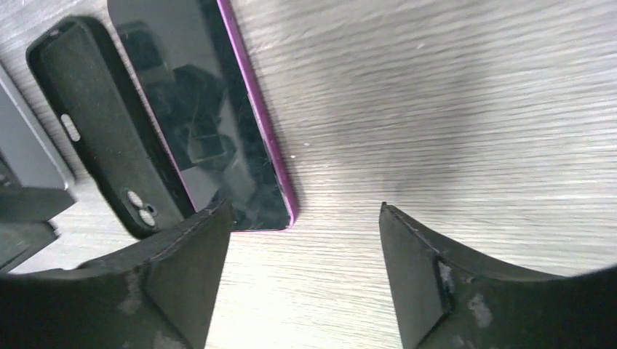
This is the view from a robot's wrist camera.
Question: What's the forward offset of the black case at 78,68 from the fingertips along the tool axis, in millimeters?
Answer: 100 millimeters or so.

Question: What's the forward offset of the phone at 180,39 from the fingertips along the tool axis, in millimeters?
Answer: 73 millimeters or so.

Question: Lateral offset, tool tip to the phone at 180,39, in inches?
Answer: Best guess: 2.5 inches left.

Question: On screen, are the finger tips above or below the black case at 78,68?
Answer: In the picture, the finger tips are below the black case at 78,68.

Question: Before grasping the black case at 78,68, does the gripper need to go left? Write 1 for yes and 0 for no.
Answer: 1

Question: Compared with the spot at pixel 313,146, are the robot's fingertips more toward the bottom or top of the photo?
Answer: The robot's fingertips are closer to the bottom edge than the spot at pixel 313,146.

